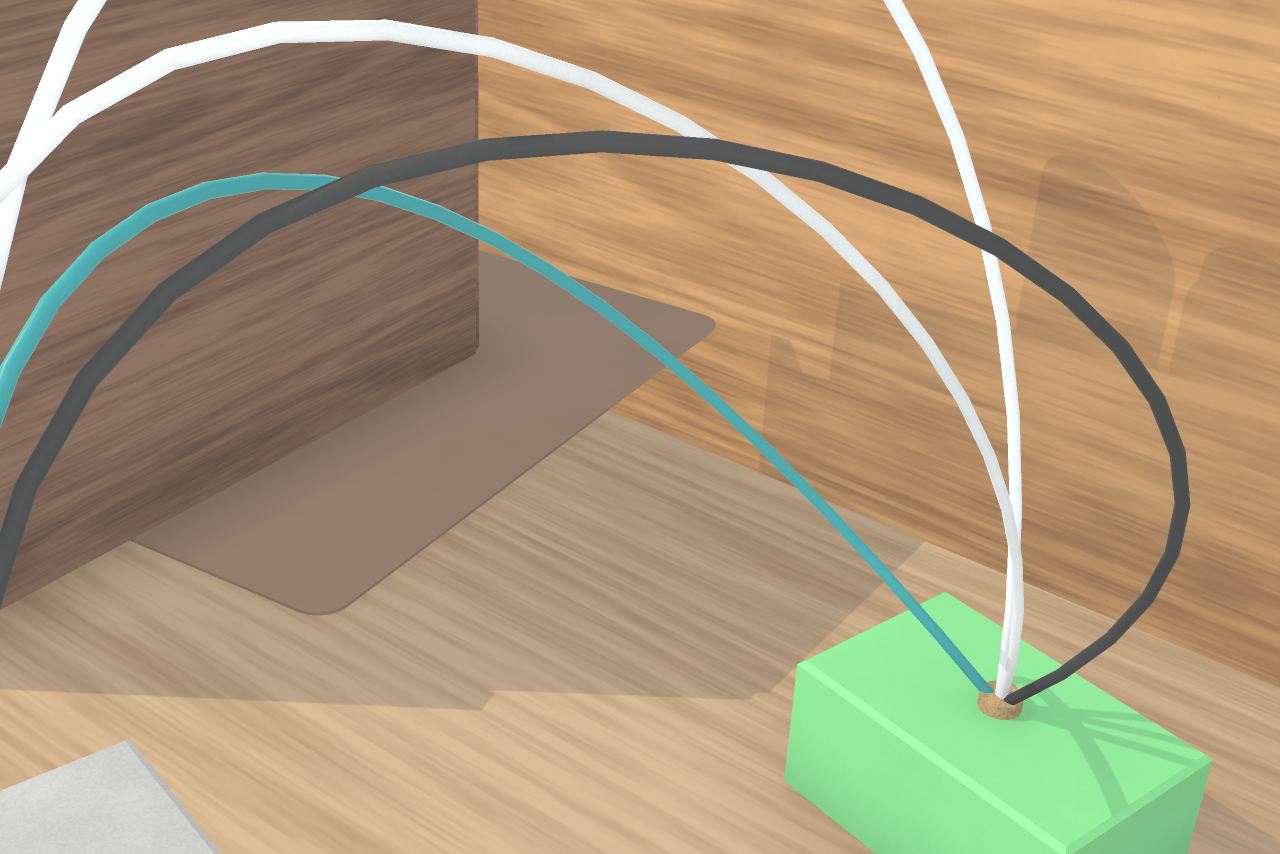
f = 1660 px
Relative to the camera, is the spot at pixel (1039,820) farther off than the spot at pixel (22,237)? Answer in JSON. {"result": false}
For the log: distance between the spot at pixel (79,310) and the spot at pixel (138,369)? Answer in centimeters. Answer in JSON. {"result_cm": 4}
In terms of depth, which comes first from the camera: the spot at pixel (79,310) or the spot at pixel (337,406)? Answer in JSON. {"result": "spot at pixel (79,310)"}
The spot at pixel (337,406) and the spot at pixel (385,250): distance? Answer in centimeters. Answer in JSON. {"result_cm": 8}
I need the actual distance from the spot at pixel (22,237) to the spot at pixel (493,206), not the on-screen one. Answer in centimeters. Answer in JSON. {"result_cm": 73}
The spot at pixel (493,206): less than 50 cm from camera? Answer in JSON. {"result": false}
